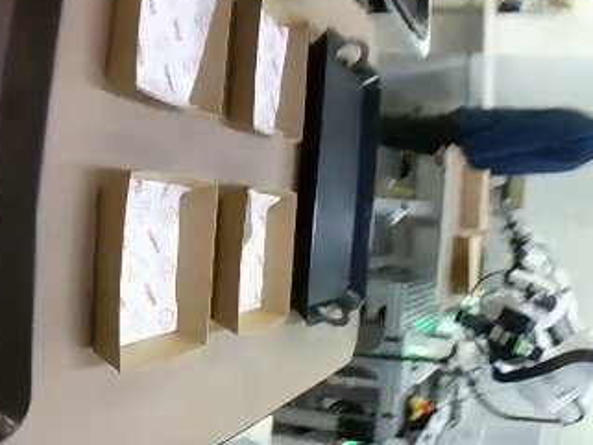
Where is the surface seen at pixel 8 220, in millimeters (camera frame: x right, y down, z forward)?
(-169, -3, 369)

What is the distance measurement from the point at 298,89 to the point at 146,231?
0.34 metres

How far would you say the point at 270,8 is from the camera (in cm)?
73.3

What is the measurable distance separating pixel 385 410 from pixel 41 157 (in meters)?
2.41

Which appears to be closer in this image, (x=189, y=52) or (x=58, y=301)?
(x=58, y=301)

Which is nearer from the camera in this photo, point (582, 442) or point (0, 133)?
point (0, 133)

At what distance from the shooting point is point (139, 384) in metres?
0.54

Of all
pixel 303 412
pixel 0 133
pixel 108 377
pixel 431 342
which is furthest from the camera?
pixel 431 342

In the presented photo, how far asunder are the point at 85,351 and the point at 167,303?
0.11 metres

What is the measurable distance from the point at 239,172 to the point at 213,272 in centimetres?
11.6

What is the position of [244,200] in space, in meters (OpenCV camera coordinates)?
(-0.049, -0.022, 0.640)

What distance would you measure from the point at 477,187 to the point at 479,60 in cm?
181.6

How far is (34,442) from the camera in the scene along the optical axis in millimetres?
413

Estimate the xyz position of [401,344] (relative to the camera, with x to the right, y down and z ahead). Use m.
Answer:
(0.435, 0.497, 2.697)

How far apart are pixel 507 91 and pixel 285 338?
3995 millimetres

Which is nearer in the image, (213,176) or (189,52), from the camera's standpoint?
(189,52)

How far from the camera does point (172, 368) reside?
588 millimetres

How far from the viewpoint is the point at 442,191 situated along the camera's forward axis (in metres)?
2.77

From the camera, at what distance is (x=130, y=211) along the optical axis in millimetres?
509

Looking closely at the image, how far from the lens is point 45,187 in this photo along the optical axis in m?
0.42

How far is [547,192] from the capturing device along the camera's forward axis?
4.43 m

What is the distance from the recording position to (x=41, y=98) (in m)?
0.37

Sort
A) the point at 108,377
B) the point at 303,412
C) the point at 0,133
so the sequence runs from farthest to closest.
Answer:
the point at 303,412 > the point at 108,377 > the point at 0,133
